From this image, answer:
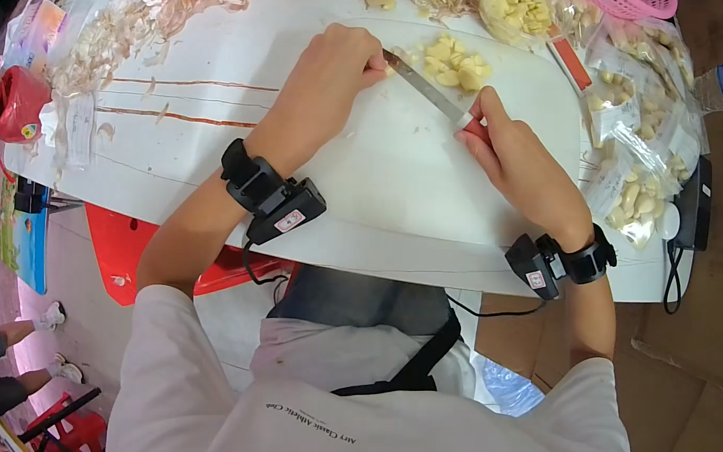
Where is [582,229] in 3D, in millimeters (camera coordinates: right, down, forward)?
(177, 7, 216)

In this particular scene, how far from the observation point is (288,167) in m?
0.225

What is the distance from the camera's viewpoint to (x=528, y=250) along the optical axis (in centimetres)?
25.9

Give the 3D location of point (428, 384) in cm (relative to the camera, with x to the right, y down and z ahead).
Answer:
(8.2, 19.8, 36.1)

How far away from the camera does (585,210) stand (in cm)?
22.3

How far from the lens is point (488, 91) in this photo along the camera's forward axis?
0.762 feet

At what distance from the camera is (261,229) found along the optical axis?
0.870 feet

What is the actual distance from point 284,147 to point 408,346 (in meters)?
0.309

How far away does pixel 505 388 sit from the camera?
38.43 inches

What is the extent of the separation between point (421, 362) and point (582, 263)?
0.247 m

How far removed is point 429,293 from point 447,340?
3.18 inches

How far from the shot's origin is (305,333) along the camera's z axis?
0.416 metres

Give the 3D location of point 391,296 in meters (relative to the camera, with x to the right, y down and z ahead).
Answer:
(0.043, 0.103, 0.464)

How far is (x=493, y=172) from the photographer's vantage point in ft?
0.804

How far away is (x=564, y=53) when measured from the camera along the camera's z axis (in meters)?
0.275

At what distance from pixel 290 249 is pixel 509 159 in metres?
0.206

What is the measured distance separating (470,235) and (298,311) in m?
0.260

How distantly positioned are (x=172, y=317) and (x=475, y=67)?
364 mm

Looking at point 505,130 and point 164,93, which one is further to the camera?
point 164,93
